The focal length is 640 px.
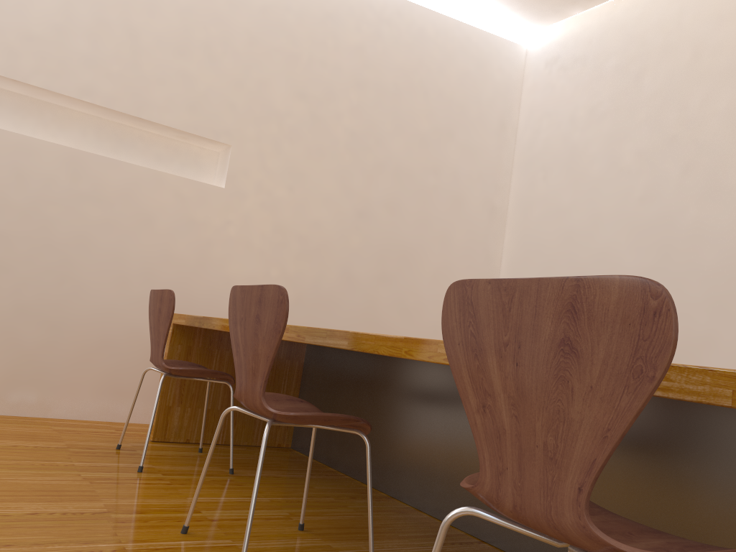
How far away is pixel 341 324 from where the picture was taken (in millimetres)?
4133

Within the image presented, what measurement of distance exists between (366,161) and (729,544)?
127 inches

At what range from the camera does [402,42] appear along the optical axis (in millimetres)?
4440

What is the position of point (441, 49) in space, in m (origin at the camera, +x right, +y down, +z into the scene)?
(0.53, -1.65, 4.62)

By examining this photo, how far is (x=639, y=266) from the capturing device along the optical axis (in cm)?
387

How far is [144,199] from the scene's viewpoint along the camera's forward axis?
11.5 ft

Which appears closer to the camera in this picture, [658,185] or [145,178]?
[145,178]

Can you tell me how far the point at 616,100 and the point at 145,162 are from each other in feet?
9.98

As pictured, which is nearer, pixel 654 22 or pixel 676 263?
pixel 676 263

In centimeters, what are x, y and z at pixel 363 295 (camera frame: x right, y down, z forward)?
(-3, 13, 423)

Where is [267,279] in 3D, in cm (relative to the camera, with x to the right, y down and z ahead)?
(-61, 2, 387)

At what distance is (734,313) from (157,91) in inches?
131

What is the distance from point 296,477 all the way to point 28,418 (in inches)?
57.0

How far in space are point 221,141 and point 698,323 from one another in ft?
9.44

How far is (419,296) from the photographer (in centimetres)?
447

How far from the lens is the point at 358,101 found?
4239 mm

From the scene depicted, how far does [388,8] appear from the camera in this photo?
4385mm

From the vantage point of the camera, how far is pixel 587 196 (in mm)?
4302

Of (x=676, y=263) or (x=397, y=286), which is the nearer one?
(x=676, y=263)

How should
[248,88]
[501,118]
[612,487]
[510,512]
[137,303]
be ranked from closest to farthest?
[510,512], [612,487], [137,303], [248,88], [501,118]

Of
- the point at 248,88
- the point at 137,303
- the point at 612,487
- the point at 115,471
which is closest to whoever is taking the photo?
the point at 612,487

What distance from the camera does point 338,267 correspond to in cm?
413

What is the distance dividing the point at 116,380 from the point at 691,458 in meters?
2.81
